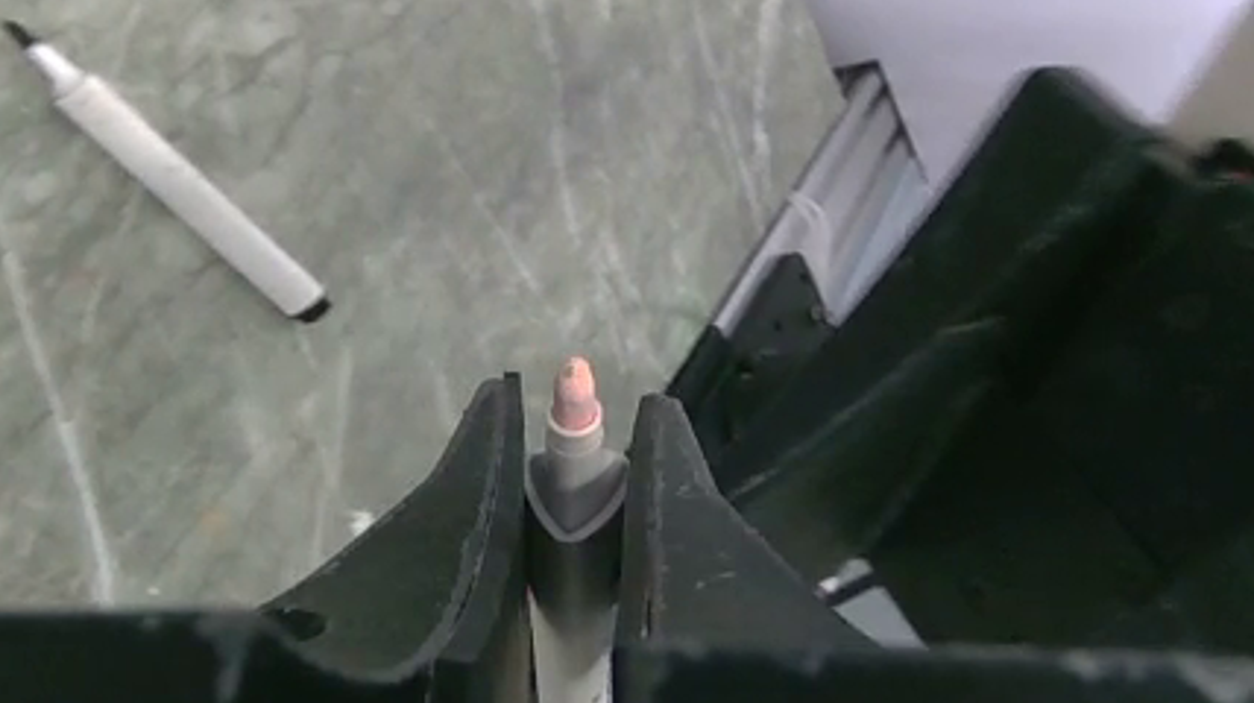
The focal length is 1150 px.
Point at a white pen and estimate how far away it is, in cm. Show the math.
Pixel: (92, 103)
Endpoints: (5, 23), (319, 318)
Apparent size = √((319 − 5)² + (318 − 23)²) = 431 px
Real size ≈ 11.2 cm
Depth = focal length × real size / apparent size = 1150 × 11.2 / 431 = 29.9 cm
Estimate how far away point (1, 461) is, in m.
0.265
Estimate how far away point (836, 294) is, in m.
0.630
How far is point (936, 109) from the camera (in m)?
0.723
